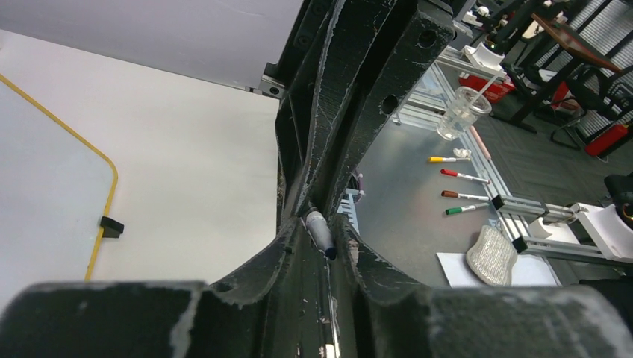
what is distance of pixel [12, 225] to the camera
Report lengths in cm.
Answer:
Somewhere near 29.7 cm.
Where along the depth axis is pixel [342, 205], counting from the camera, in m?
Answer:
Around 0.596 m.
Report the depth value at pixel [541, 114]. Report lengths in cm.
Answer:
It's about 359.3 cm away.
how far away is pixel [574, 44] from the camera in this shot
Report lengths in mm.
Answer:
2673 mm or so.
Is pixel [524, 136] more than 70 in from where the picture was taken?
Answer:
Yes.
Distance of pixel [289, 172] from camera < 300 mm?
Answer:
Yes.
